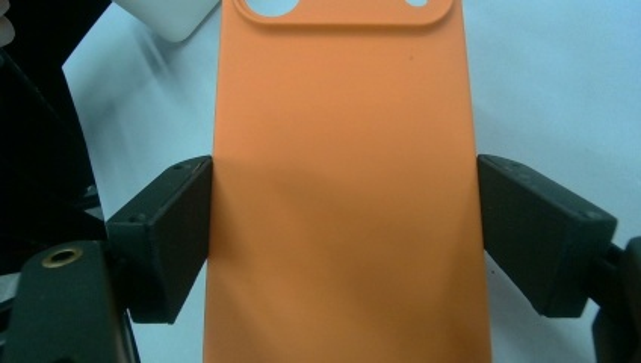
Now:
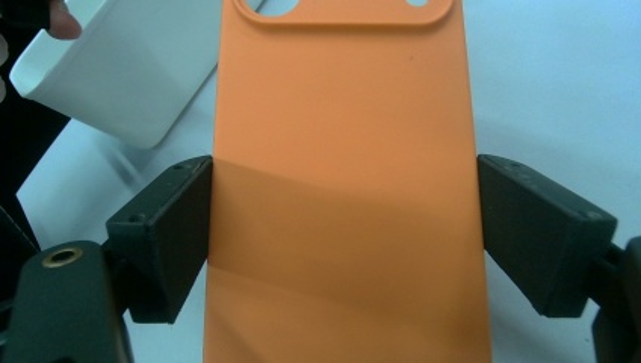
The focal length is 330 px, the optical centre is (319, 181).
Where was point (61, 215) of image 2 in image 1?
[98, 92]
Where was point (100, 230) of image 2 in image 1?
[128, 111]
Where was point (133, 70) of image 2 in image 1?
out of view
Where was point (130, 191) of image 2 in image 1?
[157, 83]
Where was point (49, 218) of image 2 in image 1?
[88, 93]
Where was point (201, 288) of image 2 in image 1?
hidden
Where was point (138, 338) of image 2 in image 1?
hidden
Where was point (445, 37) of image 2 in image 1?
moved
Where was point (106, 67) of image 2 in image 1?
out of view
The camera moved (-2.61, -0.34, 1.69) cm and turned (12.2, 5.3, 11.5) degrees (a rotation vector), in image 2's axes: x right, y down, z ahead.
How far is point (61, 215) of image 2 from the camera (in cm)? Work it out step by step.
Same point in image 1: (98, 92)
Lens distortion: small
With the camera's turn undone = (98, 92) rotated by (-12.2, -5.3, -11.5) degrees = (49, 211)
Shift in x = 49 - 61 = -12 px
Pixels from centre = 49 - 319 = -270 px
Depth = (focal length * move right - pixels from centre * move ahead) / shift = (330 * (-2.61) - (-270) * 1.69) / (-12) = (-861.3 - (-456.3)) / (-12) = -405 / (-12) = 33.8 cm
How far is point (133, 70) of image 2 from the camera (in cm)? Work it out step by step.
Same point in image 1: out of view, so can't triangulate
Estimated depth ≈ 24.9 cm
